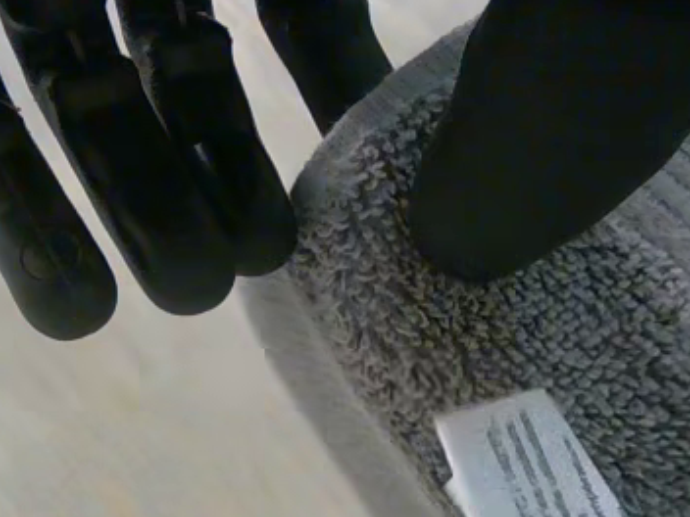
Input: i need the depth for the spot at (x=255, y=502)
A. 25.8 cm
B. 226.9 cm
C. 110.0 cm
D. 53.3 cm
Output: D. 53.3 cm
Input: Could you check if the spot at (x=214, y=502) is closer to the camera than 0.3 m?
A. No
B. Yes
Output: A. No
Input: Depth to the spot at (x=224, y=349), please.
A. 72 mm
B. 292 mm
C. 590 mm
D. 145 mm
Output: C. 590 mm
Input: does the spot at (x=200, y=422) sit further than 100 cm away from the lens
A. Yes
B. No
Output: B. No
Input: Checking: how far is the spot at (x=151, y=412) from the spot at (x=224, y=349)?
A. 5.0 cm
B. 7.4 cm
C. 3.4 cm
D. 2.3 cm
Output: B. 7.4 cm
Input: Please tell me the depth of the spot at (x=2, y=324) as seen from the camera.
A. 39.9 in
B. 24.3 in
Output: B. 24.3 in
